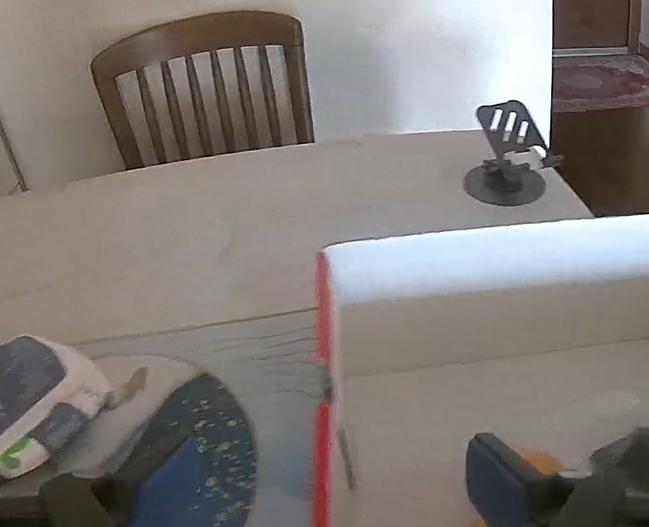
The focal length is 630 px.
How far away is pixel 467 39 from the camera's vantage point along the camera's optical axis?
1.306m

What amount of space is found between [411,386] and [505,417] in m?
0.069

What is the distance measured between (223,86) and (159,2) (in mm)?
233

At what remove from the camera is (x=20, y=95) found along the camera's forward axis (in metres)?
1.305

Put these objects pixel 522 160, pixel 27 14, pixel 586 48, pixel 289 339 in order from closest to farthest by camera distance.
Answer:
1. pixel 289 339
2. pixel 522 160
3. pixel 27 14
4. pixel 586 48

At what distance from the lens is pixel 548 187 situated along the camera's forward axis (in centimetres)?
60.2

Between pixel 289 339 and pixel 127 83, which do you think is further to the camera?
pixel 127 83

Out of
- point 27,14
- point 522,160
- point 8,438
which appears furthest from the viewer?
point 27,14

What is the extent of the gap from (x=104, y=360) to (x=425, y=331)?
0.260 metres

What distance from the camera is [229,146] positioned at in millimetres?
1388

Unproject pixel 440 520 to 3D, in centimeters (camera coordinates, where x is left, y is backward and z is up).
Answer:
(-6.6, -33.6, -14.7)

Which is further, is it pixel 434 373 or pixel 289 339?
pixel 289 339

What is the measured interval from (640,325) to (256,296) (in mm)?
308

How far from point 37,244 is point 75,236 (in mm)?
48

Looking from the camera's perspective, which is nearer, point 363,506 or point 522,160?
point 363,506

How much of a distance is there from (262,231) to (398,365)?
225mm

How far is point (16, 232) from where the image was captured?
67.7 cm

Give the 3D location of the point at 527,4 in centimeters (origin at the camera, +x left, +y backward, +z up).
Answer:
(-44.4, -125.5, 57.7)

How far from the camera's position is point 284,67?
1247mm

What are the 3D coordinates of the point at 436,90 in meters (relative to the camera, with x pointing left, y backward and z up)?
(-0.252, -1.375, 0.394)

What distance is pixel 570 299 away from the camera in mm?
399

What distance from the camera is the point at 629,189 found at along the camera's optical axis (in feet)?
6.351

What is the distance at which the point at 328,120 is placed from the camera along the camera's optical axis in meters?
1.405
